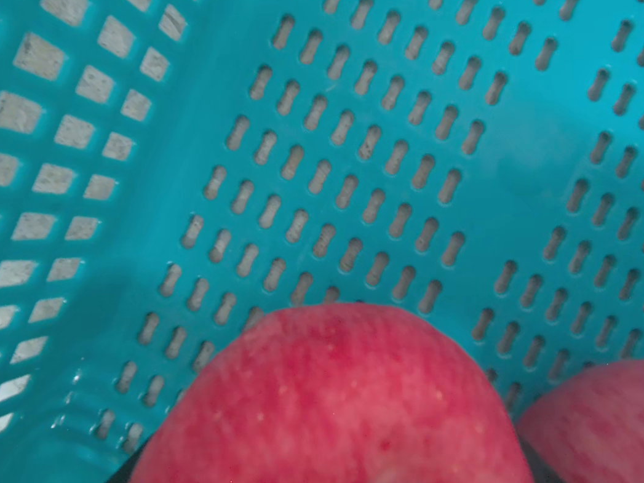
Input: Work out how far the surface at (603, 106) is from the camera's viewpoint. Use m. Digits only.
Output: 0.121
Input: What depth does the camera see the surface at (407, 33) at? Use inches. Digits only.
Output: 4.7
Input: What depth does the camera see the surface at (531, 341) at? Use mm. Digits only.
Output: 131
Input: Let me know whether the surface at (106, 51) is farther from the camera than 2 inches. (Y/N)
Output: Y.
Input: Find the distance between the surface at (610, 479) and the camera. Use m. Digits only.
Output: 0.089
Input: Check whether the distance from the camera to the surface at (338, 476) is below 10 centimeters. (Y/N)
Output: Y.
